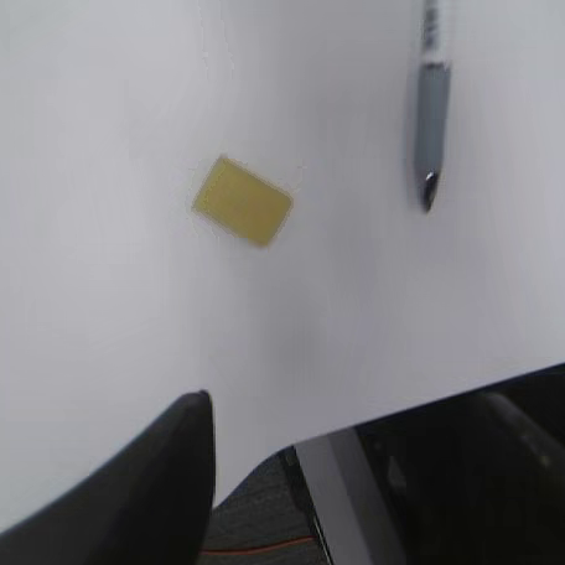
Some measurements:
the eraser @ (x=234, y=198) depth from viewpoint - 9 in
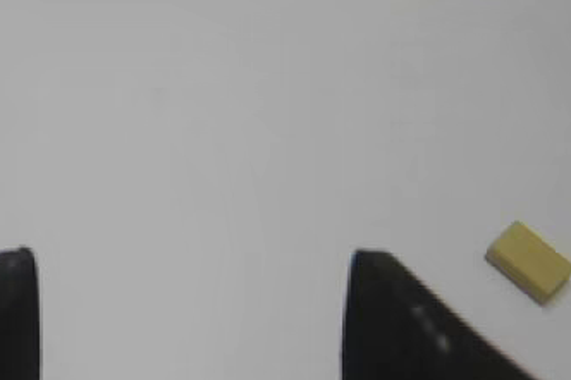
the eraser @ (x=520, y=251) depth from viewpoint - 15 in
